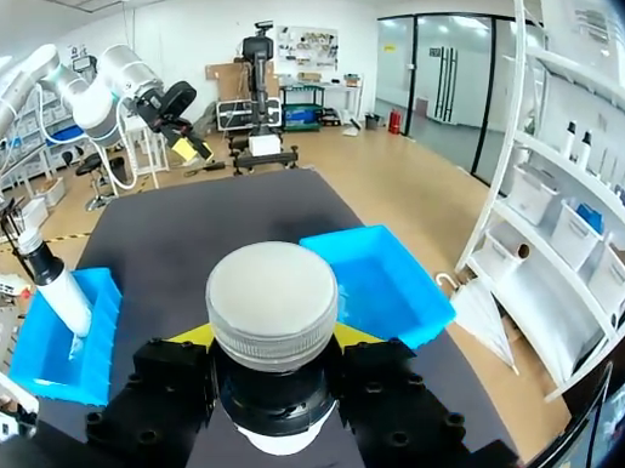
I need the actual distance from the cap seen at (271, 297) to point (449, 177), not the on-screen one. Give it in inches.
~132.8in
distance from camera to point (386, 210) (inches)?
~84.6in
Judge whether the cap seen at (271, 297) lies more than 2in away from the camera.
yes
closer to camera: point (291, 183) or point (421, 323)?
point (421, 323)
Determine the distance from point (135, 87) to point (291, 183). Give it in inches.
~19.7in
